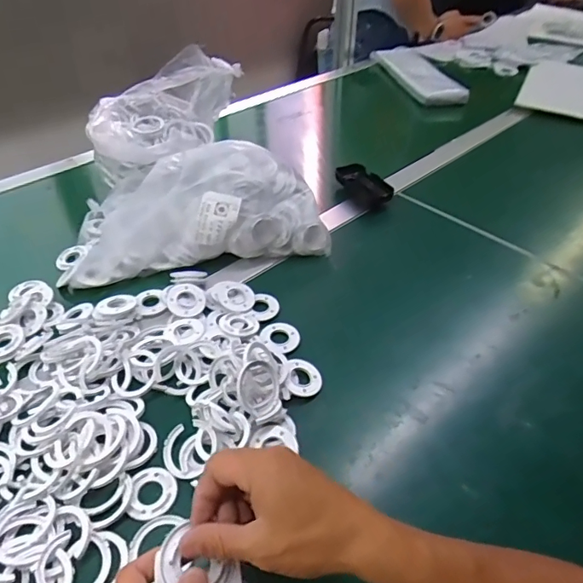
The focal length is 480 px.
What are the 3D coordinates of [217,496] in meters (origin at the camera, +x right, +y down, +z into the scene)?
(-0.051, 0.142, 0.332)

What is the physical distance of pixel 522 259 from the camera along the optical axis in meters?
0.64

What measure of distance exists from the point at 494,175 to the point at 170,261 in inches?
36.52

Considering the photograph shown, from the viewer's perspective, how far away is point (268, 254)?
25.29 inches

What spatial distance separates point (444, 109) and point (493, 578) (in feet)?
3.54

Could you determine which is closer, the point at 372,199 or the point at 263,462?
the point at 263,462

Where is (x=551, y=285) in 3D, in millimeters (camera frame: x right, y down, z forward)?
(333, -8, 615)

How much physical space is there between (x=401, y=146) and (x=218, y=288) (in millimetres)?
1082

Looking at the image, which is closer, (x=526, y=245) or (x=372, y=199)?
(x=372, y=199)

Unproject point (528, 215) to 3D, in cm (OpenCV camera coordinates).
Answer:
(58.9, -18.9, 119.0)

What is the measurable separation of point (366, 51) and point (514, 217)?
0.65 m

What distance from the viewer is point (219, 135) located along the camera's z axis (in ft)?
7.71

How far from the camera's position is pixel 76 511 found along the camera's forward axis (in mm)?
390

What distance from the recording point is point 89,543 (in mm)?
375

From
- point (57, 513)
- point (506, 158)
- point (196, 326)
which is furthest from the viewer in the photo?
point (506, 158)

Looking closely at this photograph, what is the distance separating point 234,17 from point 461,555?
7.200 feet

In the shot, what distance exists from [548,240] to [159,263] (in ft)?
3.22

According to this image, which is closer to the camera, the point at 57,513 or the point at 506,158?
the point at 57,513

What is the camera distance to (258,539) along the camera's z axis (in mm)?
303

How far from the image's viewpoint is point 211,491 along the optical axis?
0.33 metres

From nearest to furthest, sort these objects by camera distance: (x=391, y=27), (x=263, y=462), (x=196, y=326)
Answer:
(x=263, y=462), (x=196, y=326), (x=391, y=27)

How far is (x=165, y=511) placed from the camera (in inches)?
15.70

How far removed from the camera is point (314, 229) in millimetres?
645
